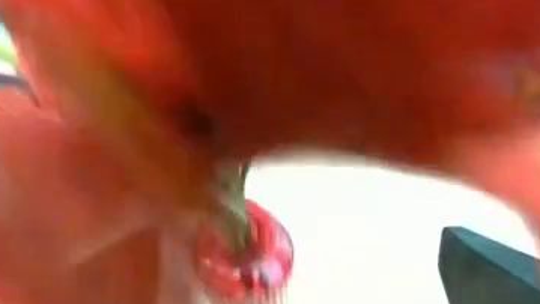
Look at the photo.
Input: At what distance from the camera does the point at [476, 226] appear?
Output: 34.8 cm
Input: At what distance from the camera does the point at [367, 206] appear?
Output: 36.2 cm
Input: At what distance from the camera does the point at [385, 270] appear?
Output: 33.6 cm
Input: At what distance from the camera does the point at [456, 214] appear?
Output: 35.5 cm
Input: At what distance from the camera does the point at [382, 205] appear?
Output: 36.2 cm
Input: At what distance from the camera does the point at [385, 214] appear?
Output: 35.8 cm
